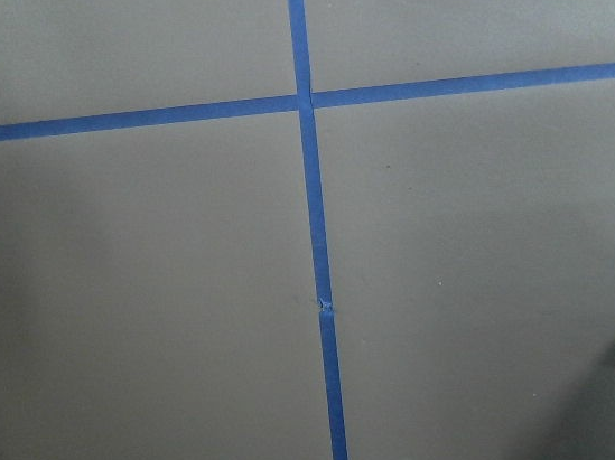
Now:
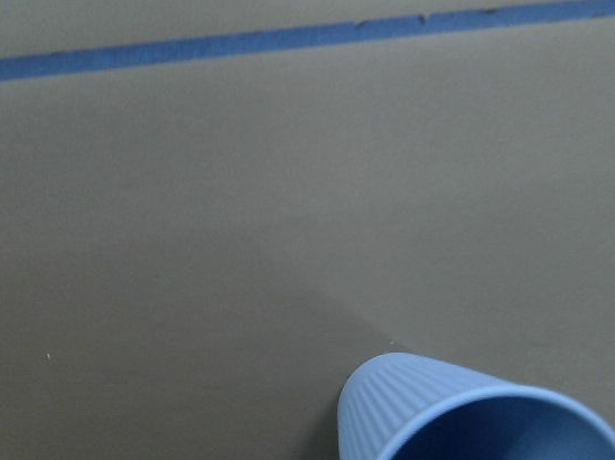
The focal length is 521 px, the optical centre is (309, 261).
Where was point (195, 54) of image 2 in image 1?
[554, 80]
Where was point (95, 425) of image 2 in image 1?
[465, 331]
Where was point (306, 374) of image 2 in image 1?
[609, 308]
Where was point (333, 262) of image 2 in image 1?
out of view
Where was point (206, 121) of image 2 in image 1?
[558, 128]
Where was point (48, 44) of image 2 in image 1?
[456, 71]
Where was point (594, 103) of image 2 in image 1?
out of view
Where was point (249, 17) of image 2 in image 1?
[594, 54]
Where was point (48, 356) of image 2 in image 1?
[439, 283]
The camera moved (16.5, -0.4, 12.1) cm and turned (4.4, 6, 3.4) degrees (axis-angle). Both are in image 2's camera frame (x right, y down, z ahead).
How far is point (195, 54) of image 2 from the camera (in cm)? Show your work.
In image 1: (554, 80)
Lens distortion: small
Corrected for the turn = (554, 80) rotated by (-4.4, -6, -3.4) degrees = (476, 118)
Shift in x = 476 - 195 = 281 px
Pixels from centre = 476 - 309 = 167 px
Depth = (focal length * move right - pixels from centre * move ahead) / shift = (521 * 16.5 - 167 * 12.1) / 281 = (8596.5 - 2020.7) / 281 = 6575.8 / 281 = 23.4 cm
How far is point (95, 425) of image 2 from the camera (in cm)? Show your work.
In image 1: (465, 331)
Lens distortion: small
Corrected for the turn = (465, 331) rotated by (-4.4, -6, -3.4) degrees = (414, 362)
Shift in x = 414 - 95 = 319 px
Pixels from centre = 414 - 309 = 105 px
Depth = (focal length * move right - pixels from centre * move ahead) / shift = (521 * 16.5 - 105 * 12.1) / 319 = (8596.5 - 1270.5) / 319 = 7326 / 319 = 23.0 cm
